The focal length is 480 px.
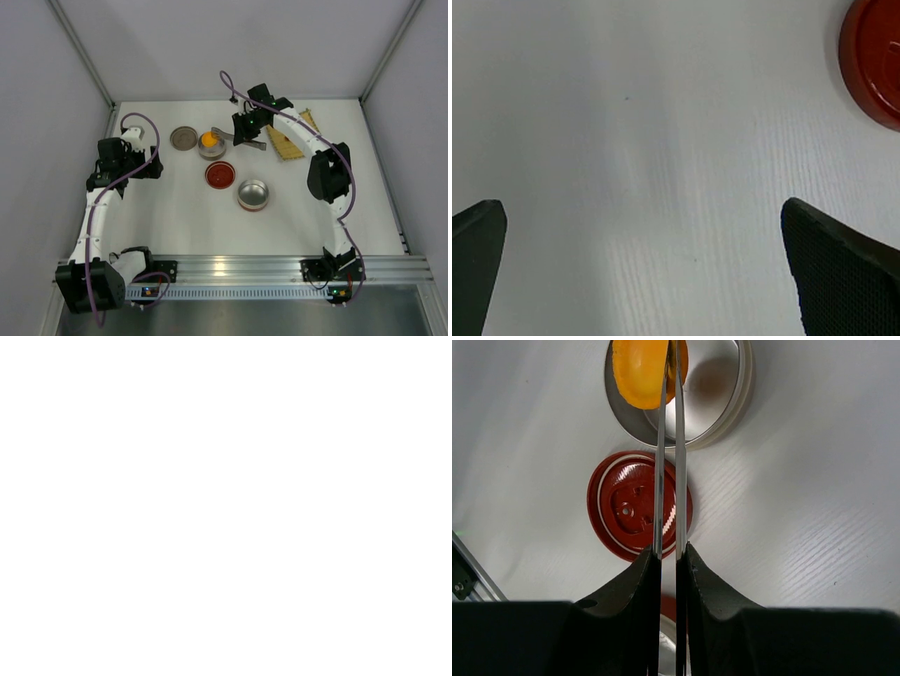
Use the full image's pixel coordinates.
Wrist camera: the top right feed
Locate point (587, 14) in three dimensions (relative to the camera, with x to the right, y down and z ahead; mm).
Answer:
(-57, -99, 301)

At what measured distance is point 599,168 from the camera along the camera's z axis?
0.305m

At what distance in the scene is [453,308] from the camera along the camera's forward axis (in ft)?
0.358

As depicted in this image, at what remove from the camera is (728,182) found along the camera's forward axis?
320 millimetres

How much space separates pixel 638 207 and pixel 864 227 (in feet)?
0.510

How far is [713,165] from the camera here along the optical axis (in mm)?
318

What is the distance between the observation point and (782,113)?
32.6cm

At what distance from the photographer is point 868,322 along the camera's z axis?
0.317ft

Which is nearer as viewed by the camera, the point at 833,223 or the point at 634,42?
the point at 833,223

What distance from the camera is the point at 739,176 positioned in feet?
1.055

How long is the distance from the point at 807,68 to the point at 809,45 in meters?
0.015

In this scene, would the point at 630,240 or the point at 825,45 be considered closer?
the point at 630,240

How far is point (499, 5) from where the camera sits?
0.955 ft

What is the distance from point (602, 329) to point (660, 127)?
0.134 m

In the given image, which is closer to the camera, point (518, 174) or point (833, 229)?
point (833, 229)

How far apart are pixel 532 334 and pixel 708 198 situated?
141 millimetres

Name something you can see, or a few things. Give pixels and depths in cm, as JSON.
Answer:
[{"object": "table", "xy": [481, 38], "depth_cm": 29.0}]

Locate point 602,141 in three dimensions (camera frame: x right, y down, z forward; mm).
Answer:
(-47, -17, 305)
